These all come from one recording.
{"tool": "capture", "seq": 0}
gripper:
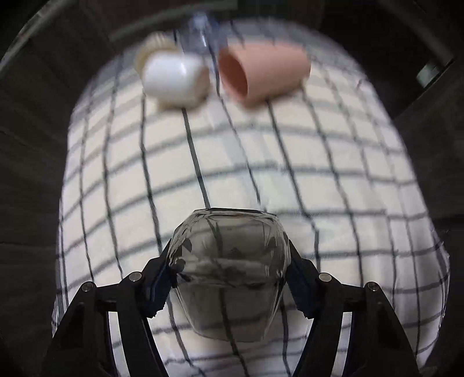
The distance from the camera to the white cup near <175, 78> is 16.0 cm.
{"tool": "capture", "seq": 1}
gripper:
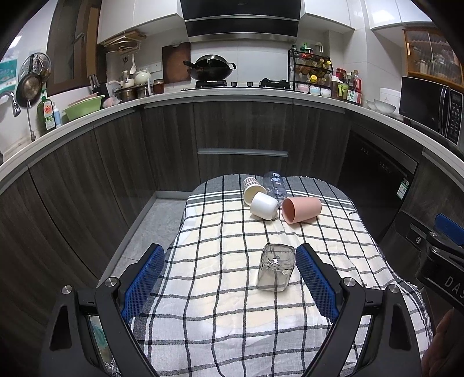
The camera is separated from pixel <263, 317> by 27.7 cm.
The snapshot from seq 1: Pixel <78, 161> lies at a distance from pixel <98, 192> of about 20.7 cm.
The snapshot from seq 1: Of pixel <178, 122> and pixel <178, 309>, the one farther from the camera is pixel <178, 122>.
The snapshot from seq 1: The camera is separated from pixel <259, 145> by 108.7 cm.
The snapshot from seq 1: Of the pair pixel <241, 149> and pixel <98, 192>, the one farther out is pixel <241, 149>.
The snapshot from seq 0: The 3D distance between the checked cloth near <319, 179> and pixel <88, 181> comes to 30.0 cm.
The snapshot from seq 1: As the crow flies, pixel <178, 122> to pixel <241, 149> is 43.7 cm.
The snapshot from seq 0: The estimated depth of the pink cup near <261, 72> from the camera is 15.5 cm.
